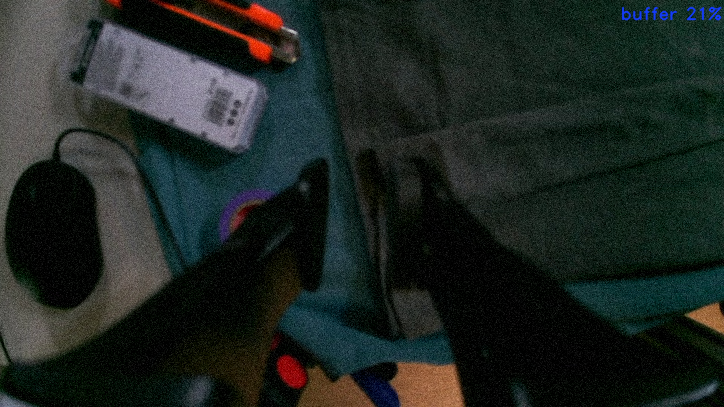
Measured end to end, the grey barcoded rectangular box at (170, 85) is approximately 5 inches.
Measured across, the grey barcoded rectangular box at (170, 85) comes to 2 inches.
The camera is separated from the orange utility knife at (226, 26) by 8 inches.
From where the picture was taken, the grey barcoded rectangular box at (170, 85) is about 8 inches away.
